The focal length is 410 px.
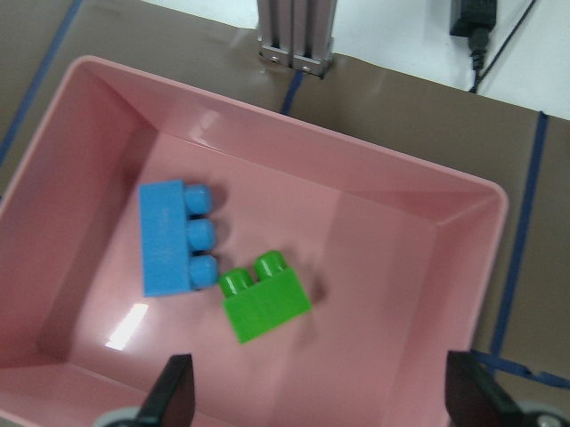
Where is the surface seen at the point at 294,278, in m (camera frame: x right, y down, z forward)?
(0.006, 0.053, 0.336)

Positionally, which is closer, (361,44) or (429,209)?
(429,209)

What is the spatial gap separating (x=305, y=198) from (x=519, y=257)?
0.199 meters

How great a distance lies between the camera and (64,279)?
1.214ft

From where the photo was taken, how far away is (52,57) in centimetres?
41.7

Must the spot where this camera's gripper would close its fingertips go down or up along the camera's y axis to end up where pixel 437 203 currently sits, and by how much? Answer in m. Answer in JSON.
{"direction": "up", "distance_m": 0.066}

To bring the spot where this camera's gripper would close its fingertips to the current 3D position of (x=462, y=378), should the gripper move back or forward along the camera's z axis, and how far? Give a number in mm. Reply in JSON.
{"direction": "back", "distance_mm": 29}

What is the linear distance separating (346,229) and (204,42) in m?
0.237

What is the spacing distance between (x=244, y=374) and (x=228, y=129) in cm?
20.7

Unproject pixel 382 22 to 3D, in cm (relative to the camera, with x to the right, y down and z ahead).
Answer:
(11.0, -22.0, 47.7)

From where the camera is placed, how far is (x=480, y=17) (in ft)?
1.488

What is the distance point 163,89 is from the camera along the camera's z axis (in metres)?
0.307

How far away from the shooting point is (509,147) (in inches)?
15.38

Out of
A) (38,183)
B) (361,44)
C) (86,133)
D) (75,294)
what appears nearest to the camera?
(38,183)

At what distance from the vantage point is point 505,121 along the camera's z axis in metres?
0.395

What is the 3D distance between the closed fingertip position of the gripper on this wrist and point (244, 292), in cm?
17.8

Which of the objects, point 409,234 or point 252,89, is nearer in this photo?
point 409,234

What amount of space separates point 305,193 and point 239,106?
0.388ft

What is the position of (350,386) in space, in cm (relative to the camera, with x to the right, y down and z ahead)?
(5.4, 14.7, 35.1)

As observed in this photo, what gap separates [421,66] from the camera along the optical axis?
0.476 meters

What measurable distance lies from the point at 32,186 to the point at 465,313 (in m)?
0.314

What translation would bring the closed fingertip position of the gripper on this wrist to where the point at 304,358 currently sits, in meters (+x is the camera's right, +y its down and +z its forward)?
(0.003, 0.067, 0.196)

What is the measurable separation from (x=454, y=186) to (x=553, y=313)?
17.1cm

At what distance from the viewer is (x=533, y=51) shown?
467mm

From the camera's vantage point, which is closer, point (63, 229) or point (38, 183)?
point (38, 183)

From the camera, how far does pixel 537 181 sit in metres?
0.384

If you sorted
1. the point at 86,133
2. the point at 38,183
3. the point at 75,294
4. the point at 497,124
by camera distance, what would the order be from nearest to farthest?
the point at 38,183 < the point at 86,133 < the point at 75,294 < the point at 497,124
